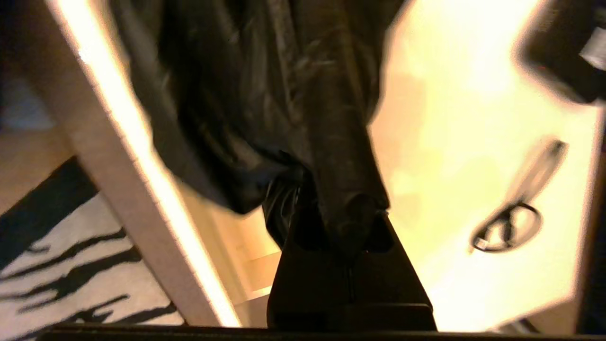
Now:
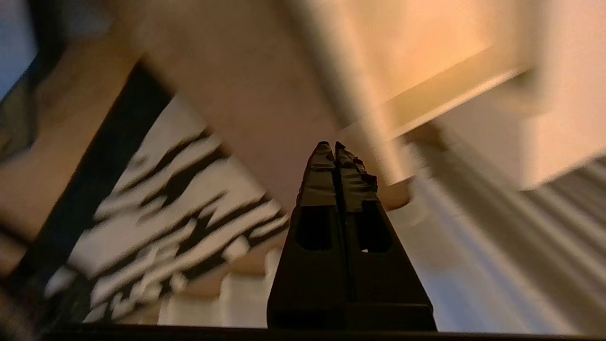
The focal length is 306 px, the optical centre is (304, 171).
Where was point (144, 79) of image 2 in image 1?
[72, 175]
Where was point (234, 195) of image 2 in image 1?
[135, 300]
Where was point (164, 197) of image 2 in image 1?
[55, 290]
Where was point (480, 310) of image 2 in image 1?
out of view
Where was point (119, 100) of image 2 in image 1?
[38, 189]
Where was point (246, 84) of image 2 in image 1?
hidden
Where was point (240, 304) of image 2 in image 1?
out of view
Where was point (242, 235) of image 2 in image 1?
out of view
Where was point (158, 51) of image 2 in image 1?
[92, 155]
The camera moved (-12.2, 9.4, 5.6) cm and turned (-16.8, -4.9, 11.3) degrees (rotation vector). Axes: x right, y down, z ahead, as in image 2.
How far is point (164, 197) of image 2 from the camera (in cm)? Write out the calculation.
Same point in image 1: (55, 290)
Lens distortion: small
Corrected for the turn = (55, 290) rotated by (16.8, 4.9, -11.3) degrees = (129, 228)
Disparity in x = 129 − 164 = -35 px
Pixels from centre = 129 − 304 = -175 px
Depth = (focal length × move right − pixels from centre × move ahead) / disparity = (306 × (-12.2) − (-175) × 5.6) / (-35) = (-3733.2 − (-980)) / (-35) = -2753.2 / (-35) = 78.7 cm
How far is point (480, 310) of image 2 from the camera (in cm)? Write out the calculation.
Same point in image 1: out of view, so can't triangulate
Depth by eye ≈ 69.7 cm
